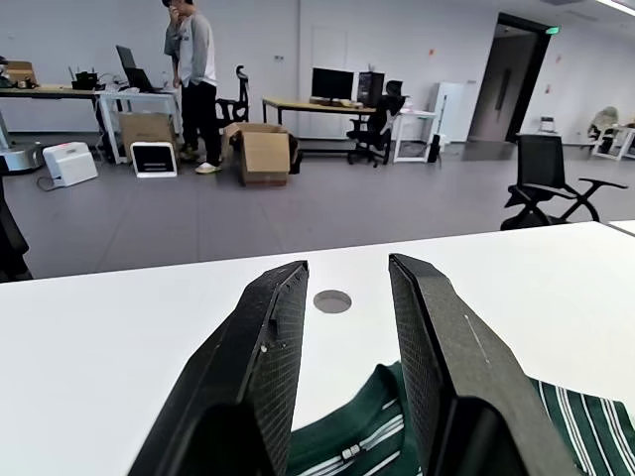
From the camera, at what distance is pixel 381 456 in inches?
9.46

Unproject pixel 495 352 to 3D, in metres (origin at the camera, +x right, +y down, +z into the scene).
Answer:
(0.032, 0.019, 0.058)

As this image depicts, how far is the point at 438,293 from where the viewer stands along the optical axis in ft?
0.229

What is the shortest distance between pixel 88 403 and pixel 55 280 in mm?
240

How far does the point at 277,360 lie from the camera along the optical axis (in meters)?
0.066

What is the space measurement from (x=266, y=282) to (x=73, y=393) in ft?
1.062

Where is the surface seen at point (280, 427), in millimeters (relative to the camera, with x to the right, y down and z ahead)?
(-11, 38, 66)

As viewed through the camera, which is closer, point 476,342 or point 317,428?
point 476,342

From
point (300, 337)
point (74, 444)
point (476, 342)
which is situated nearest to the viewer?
point (476, 342)

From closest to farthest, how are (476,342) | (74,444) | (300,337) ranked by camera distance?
(476,342)
(300,337)
(74,444)

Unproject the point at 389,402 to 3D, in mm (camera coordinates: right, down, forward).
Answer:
(55, 135, 275)

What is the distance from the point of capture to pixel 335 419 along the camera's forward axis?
25.9cm

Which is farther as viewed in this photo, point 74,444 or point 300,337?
point 74,444

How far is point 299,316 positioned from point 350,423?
212mm

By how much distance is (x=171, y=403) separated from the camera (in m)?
0.055

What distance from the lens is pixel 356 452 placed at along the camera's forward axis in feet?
0.789

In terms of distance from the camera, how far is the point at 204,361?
0.059 m

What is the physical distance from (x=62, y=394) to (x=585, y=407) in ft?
1.685

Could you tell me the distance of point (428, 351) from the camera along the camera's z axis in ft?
0.196

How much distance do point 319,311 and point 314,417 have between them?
0.492ft

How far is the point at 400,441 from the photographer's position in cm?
24.9
